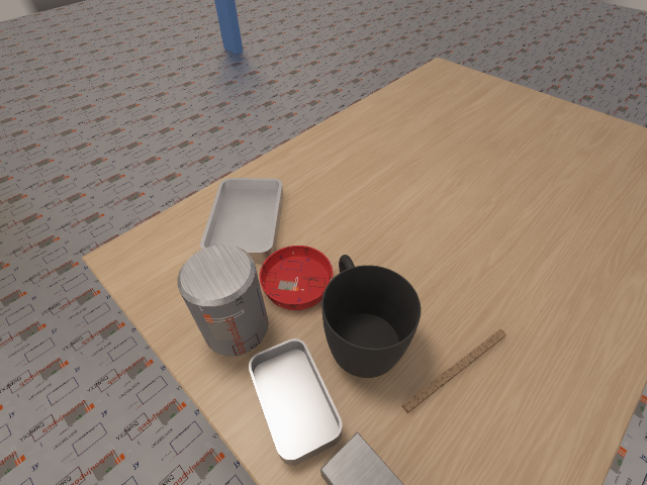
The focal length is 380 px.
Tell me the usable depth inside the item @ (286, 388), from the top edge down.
2 centimetres
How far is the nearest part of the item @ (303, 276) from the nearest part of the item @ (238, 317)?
1 centimetre
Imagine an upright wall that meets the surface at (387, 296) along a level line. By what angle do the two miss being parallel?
6°
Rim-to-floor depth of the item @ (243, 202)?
2 centimetres
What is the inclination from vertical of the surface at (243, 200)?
90°
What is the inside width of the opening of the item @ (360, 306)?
9 centimetres
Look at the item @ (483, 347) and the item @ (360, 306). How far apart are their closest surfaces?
3 centimetres
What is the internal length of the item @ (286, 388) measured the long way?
10 centimetres
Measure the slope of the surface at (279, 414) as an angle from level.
0°
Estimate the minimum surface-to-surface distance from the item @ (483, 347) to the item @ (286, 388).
6 centimetres
